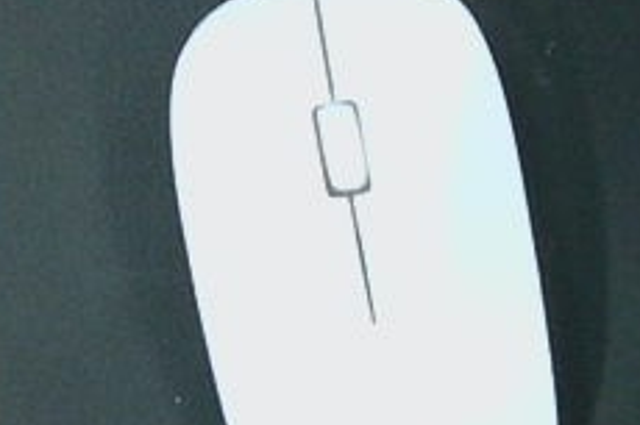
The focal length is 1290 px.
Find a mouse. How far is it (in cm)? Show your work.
Position in the image: (352, 193)
Opposite edges: (195, 296), (533, 236)
Span in the image = √((533 − 195)² + (296 − 236)²) = 343 px
Real span ≈ 5.7 cm
Depth = focal length × real span ÷ span in the image = 1290 × 5.7 ÷ 343 = 21.4 cm
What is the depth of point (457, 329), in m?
0.219
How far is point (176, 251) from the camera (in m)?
0.238
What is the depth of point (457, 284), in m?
0.217
